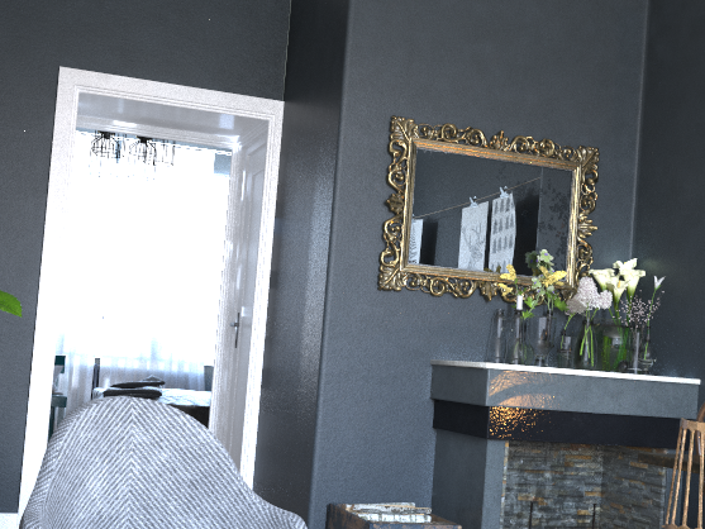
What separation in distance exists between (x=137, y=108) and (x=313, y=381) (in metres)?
2.17

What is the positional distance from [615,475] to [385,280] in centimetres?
139

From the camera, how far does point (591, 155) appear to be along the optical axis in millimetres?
5247

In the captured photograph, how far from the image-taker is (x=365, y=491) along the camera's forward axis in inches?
191

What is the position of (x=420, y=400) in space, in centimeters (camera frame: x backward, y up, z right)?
(-496, -60, 30)

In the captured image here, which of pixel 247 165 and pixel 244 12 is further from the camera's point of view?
pixel 247 165

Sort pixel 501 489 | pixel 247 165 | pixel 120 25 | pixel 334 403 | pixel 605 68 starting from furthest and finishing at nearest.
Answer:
pixel 247 165, pixel 120 25, pixel 605 68, pixel 334 403, pixel 501 489

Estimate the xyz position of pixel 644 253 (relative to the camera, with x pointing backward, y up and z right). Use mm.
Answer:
(-5217, 51, 1374)

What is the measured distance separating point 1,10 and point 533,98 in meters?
2.62

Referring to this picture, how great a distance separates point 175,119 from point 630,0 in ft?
8.60

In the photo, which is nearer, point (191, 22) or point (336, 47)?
point (336, 47)

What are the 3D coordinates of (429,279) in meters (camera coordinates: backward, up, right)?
(-4.97, -0.07, 0.34)

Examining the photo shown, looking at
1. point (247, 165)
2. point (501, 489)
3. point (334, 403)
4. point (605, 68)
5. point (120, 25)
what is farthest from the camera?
point (247, 165)

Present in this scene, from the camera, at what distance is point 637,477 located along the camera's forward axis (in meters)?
4.87

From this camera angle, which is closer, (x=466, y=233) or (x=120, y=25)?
(x=466, y=233)

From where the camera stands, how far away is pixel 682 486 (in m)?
4.72

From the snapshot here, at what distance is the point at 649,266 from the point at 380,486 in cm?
161

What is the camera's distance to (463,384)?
4.62 m

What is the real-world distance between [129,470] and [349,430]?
89.9 inches

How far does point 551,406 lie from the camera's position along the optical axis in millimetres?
4482

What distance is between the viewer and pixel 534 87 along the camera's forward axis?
5216 millimetres

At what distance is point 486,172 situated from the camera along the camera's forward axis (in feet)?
16.7

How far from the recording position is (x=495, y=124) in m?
5.15
